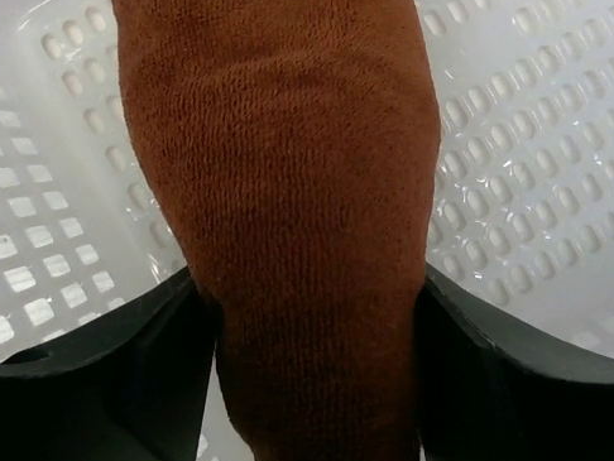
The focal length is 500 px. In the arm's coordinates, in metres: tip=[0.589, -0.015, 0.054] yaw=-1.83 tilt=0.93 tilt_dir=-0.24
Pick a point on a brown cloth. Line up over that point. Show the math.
Brown cloth: pixel (279, 92)
Going straight down, the gripper lands at: (308, 264)
Offset right in the picture ≈ -0.004 m
Offset up in the picture ≈ 0.038 m
Picture right, in the arm's axes = (cos(yaw), sin(yaw)) = (cos(-1.83), sin(-1.83)) = (-0.256, -0.967)
Picture up, in the arm's axes = (-sin(yaw), cos(yaw)) = (0.967, -0.256)
Move = offset right × picture right + offset up × picture up = -0.004 × (-0.256, -0.967) + 0.038 × (0.967, -0.256) = (0.038, -0.006) m
Goal = tip + move = (0.589, -0.015) + (0.038, -0.006) = (0.627, -0.021) m
Length of the move = √(0.038² + (-0.006)²) = 0.038 m
Already lined up (within 0.02 m)? 0.038 ≥ 0.02, so no
